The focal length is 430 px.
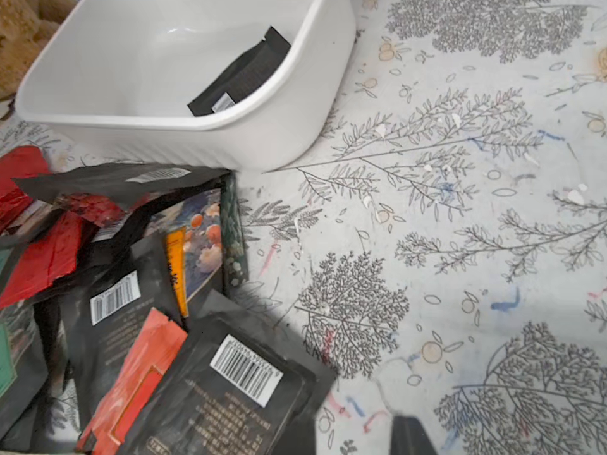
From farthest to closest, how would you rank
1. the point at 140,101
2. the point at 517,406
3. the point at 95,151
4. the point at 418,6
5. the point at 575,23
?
the point at 140,101 → the point at 95,151 → the point at 418,6 → the point at 575,23 → the point at 517,406

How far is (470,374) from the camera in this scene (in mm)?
180

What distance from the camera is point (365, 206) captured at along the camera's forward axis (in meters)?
0.238

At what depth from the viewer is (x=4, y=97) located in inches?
18.76

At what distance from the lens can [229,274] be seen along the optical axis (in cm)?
25.4

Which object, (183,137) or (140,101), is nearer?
(183,137)

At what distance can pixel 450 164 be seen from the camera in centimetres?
22.5

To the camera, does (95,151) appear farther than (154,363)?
Yes

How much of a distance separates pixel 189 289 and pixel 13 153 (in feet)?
0.841

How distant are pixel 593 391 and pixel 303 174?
0.182m

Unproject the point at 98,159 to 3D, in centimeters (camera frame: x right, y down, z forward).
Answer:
(-16.8, -5.4, 37.5)

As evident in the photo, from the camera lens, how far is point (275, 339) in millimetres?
221

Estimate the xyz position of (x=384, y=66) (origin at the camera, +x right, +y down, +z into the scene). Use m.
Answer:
(0.056, -0.102, 0.277)

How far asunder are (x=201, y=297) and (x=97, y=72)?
0.239 meters

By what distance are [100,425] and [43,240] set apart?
118 mm

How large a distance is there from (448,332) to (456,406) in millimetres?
29

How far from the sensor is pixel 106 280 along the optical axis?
0.274 metres

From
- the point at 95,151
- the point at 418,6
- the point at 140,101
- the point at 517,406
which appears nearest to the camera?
the point at 517,406

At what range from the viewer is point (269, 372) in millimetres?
213

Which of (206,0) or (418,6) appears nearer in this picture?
(418,6)

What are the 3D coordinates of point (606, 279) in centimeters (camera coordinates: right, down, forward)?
(13.0, 2.1, 17.0)

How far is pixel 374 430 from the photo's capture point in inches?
7.42

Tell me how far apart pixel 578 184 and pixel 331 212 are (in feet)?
0.425
